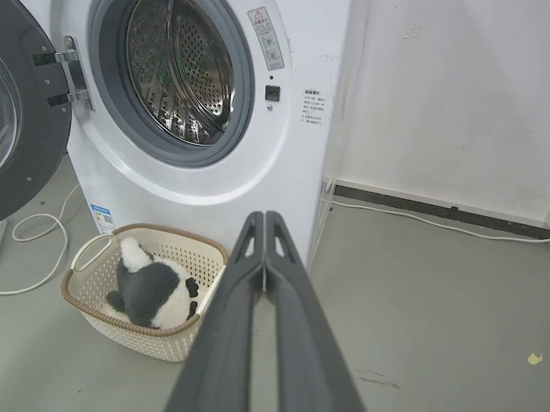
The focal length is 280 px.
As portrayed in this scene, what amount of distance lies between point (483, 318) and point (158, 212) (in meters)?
0.804

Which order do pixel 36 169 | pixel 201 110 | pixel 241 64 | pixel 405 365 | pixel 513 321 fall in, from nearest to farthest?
pixel 241 64 → pixel 36 169 → pixel 405 365 → pixel 513 321 → pixel 201 110

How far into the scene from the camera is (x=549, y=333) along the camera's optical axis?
2.132ft

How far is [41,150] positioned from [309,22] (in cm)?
53.9

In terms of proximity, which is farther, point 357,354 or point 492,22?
point 492,22

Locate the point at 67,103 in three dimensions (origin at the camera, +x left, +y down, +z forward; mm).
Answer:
(411, -203, 524)

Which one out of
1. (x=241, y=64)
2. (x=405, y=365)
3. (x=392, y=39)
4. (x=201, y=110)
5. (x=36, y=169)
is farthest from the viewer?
(x=201, y=110)

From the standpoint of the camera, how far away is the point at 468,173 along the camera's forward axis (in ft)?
2.924

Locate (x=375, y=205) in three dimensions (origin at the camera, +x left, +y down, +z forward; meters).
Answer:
(-0.361, -0.004, 1.043)

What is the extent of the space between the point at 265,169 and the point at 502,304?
2.280 feet

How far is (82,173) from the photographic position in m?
0.662

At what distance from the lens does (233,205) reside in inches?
21.63

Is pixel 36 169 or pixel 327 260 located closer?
pixel 36 169

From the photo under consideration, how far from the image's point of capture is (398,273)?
0.787m

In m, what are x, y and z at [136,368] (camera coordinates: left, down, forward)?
(0.273, 0.322, 0.535)

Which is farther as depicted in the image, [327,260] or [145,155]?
[327,260]

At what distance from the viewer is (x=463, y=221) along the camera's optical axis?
0.974m

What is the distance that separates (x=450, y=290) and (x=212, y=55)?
2.947 ft

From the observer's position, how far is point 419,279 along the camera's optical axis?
0.774 metres

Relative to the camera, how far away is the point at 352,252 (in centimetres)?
84.7

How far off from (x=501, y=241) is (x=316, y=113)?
2.818 ft

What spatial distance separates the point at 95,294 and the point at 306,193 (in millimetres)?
512

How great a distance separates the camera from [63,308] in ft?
2.055
